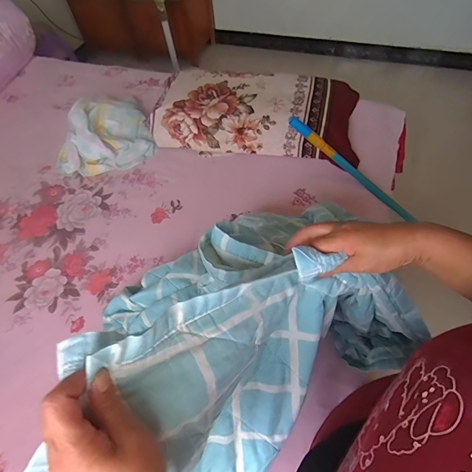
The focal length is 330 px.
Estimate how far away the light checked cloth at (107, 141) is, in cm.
109.5
